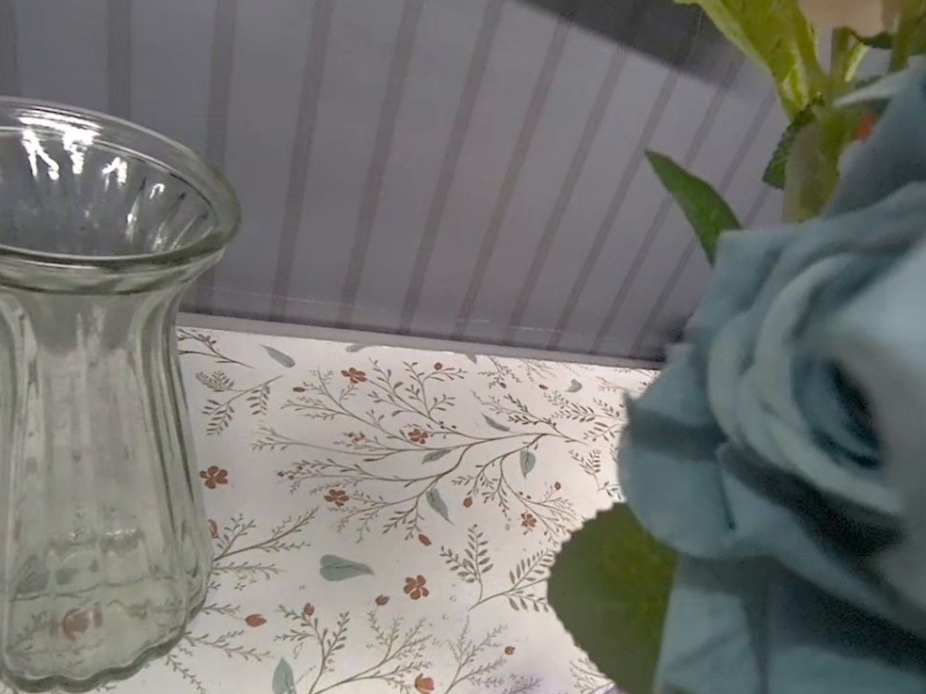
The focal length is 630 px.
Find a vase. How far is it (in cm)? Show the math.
Pixel: (61, 218)
Opposite edges: (12, 98), (150, 653)
Span in the image = √((150 - 12)² + (653 - 98)²) = 572 px
Physical span ≈ 21.4 cm
Distance from the camera = focal length · physical span / span in the image = 630 · 21.4 / 572 = 23.6 cm
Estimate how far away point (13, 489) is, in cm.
22.2
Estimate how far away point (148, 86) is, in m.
0.41
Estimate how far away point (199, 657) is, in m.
0.32
